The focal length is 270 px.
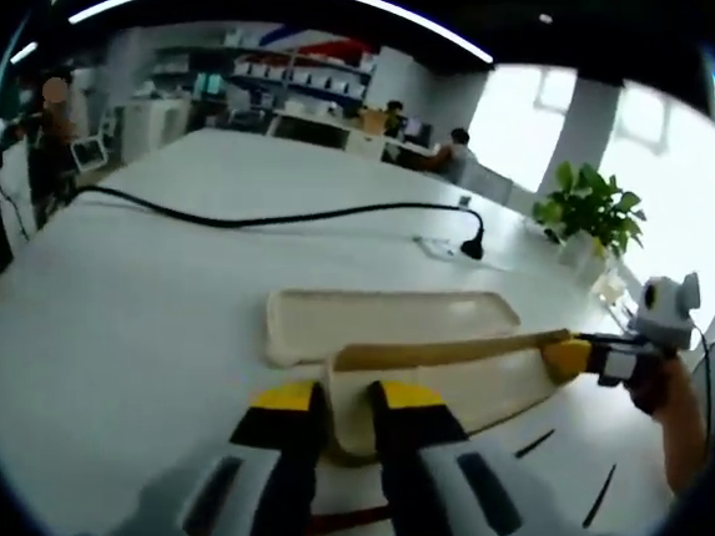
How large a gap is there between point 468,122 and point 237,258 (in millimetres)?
4471

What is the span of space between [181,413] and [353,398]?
0.081m

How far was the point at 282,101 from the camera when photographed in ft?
12.265

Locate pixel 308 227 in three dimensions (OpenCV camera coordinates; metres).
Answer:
(-0.050, -0.042, 0.262)

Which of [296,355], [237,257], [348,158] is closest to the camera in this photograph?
[296,355]

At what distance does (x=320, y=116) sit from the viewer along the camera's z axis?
2.406m

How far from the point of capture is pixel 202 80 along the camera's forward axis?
221.0 centimetres

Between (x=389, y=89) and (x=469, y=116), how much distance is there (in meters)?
1.598

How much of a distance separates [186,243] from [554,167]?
3210mm

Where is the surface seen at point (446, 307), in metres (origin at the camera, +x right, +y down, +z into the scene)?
(0.077, 0.034, 0.217)

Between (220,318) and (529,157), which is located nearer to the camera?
(220,318)

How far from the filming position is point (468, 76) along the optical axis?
335.9 cm

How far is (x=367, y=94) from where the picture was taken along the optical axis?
3975 mm

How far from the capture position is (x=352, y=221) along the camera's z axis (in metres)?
0.312

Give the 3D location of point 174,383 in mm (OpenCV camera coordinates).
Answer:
(-87, 55, 92)

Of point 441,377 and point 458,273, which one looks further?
point 458,273

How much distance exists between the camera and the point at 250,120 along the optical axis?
3.114 meters

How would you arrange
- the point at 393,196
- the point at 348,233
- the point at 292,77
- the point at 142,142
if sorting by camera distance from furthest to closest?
the point at 292,77
the point at 142,142
the point at 393,196
the point at 348,233

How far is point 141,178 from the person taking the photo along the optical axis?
0.245 m

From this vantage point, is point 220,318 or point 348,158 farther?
point 348,158

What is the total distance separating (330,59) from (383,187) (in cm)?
459.6

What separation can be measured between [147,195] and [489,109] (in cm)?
431.7

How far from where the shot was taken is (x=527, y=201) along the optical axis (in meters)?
2.079
